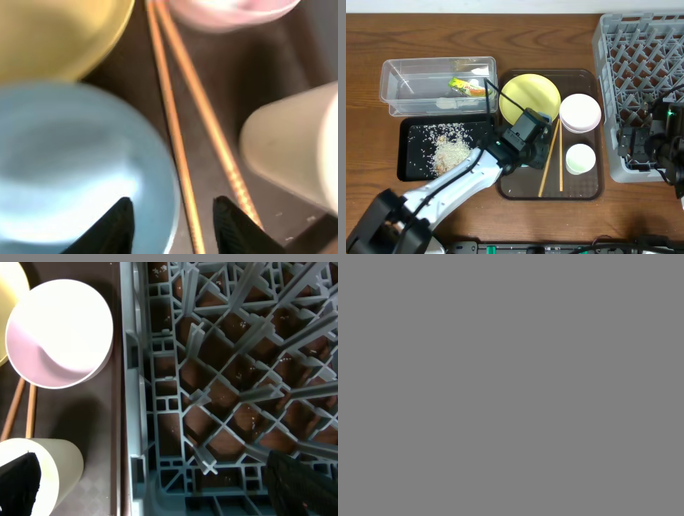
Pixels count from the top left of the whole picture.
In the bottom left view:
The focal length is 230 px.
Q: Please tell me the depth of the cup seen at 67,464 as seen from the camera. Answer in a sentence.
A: The distance between the lens and the cup seen at 67,464 is 8.0 inches.
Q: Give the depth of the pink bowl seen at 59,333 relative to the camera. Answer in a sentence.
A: In this image, the depth of the pink bowl seen at 59,333 is roughly 10.7 inches.
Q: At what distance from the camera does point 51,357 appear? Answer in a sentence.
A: From the viewpoint of this photo, point 51,357 is 10.6 inches away.
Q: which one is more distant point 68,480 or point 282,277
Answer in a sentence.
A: Of point 68,480 and point 282,277, the one farther from the camera is point 282,277.
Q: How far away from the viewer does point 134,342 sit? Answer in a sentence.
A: Judging by eye, point 134,342 is 7.1 inches from the camera.
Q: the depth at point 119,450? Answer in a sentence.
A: The range from the camera to point 119,450 is 10.0 inches.
